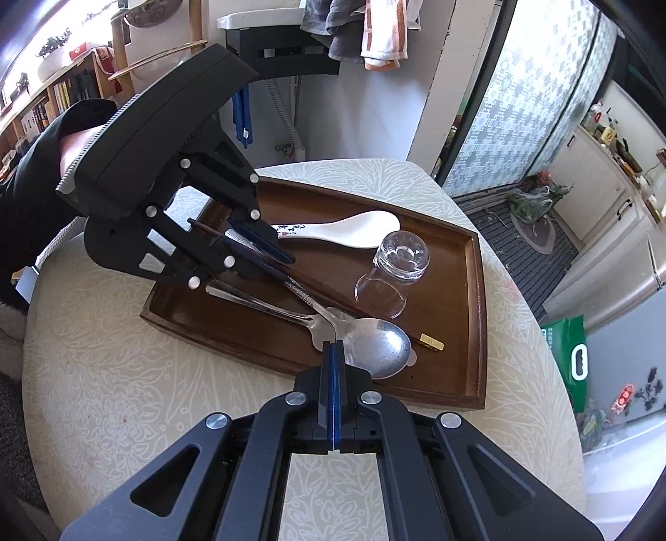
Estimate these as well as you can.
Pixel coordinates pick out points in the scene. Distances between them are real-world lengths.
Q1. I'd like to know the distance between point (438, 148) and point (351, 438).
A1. approx 0.754 m

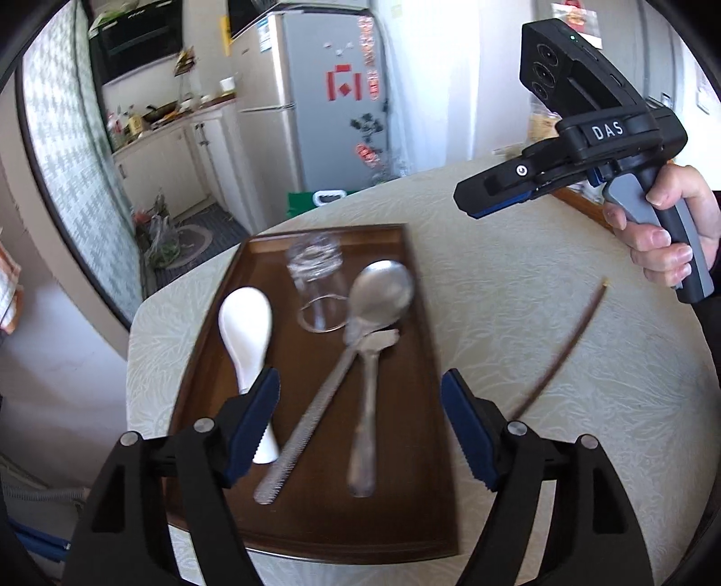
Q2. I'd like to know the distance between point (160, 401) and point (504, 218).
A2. approx 0.448 m

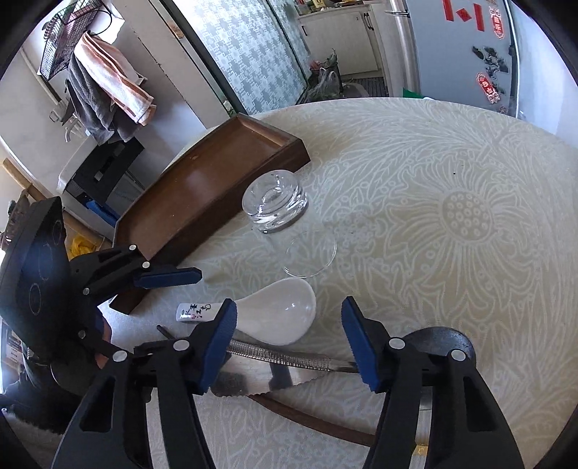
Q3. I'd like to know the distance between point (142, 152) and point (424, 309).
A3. approx 1.136 m

